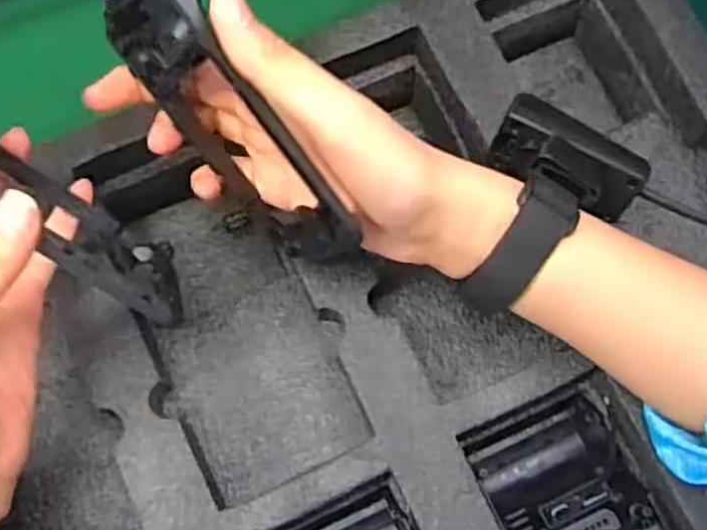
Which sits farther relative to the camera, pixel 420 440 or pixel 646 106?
pixel 646 106

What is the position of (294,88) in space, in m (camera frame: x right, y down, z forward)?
(-0.021, -0.062, 0.285)

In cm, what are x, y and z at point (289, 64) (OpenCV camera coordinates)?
(-2.2, -7.0, 28.3)

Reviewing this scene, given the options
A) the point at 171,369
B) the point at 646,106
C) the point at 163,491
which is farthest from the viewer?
the point at 646,106

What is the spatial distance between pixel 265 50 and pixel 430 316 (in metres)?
0.18

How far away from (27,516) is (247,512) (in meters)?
0.11

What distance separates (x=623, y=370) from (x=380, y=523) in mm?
156

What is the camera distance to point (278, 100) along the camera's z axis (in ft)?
0.94

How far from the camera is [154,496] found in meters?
0.35

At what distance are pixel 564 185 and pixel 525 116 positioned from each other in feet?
0.13

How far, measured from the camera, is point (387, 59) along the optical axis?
0.45 meters

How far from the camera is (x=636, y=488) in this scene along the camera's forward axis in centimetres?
37.4

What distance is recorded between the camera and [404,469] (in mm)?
356

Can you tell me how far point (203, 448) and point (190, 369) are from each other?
0.138ft

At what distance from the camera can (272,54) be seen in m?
0.28

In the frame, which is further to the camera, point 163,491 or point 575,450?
point 575,450

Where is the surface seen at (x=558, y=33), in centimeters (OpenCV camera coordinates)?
(12.9, -14.4, 49.4)

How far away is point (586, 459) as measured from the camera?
412 millimetres

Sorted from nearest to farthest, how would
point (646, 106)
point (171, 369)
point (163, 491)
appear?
1. point (163, 491)
2. point (171, 369)
3. point (646, 106)

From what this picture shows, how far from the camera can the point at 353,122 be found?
289mm

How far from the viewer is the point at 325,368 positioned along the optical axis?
39.5 cm

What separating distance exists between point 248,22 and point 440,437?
7.87 inches

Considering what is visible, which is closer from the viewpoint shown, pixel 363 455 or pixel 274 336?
pixel 363 455
